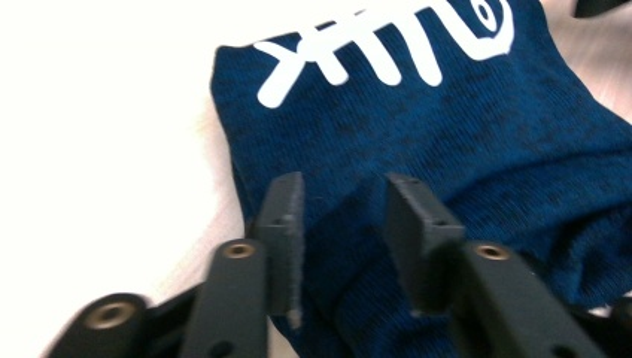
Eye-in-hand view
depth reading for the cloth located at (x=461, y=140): 132 millimetres
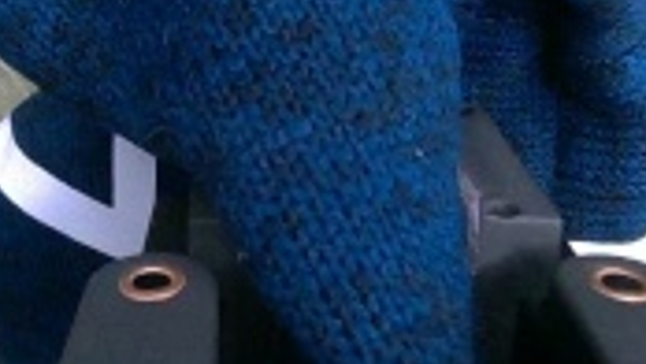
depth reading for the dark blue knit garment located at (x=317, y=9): 80 millimetres
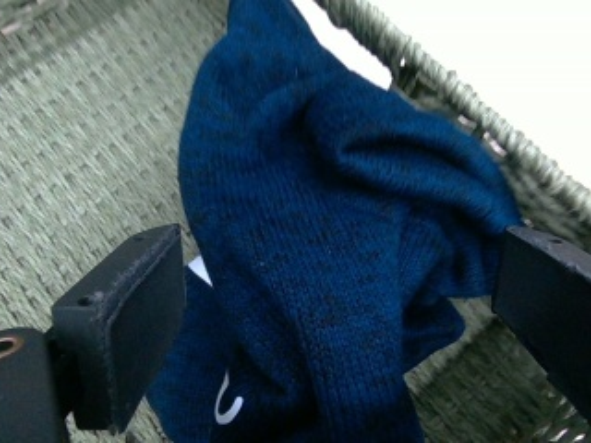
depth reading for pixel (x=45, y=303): 217 millimetres
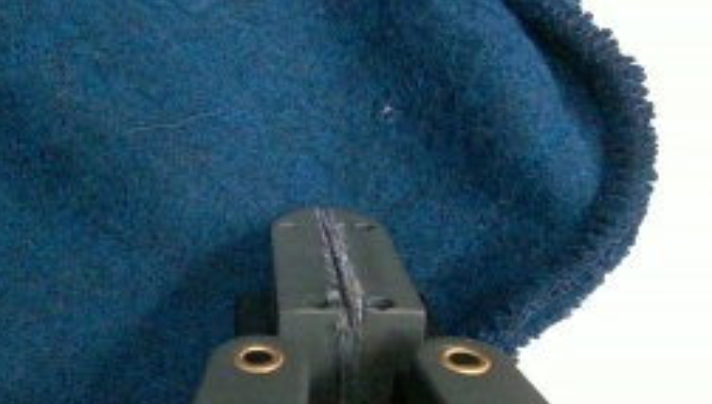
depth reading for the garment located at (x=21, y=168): 104 millimetres
